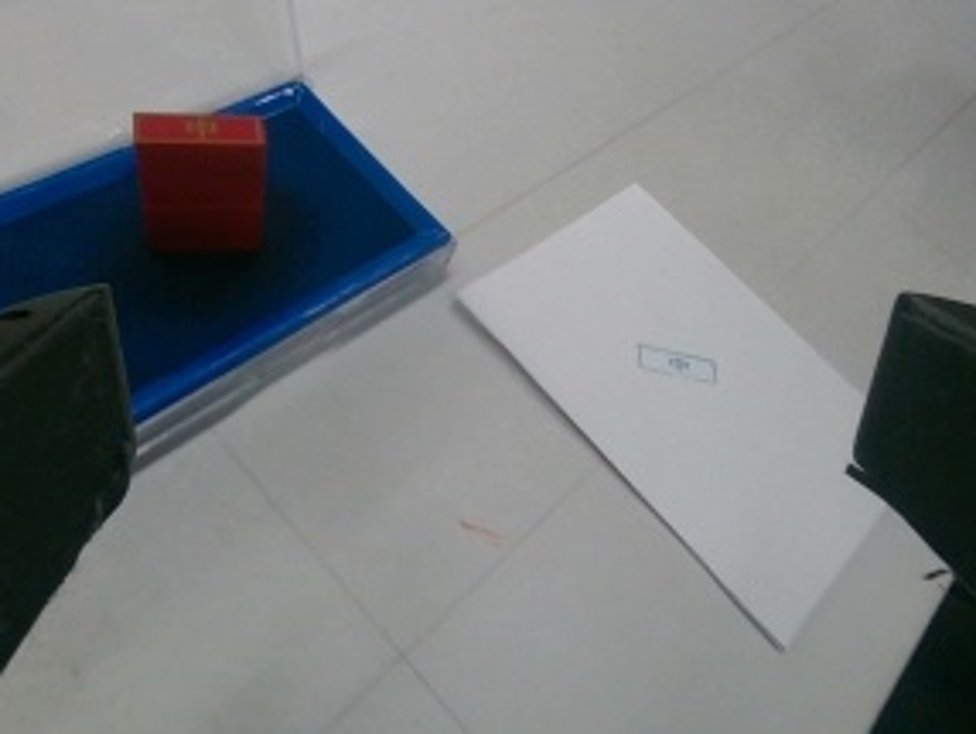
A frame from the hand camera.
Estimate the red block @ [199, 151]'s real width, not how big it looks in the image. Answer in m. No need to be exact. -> That'd be about 0.03 m.
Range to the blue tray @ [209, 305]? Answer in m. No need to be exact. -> I'd say 0.21 m.
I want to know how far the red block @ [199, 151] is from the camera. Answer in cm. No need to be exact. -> I'd say 19 cm.
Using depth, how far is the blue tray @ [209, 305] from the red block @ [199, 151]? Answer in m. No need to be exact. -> About 0.04 m apart.
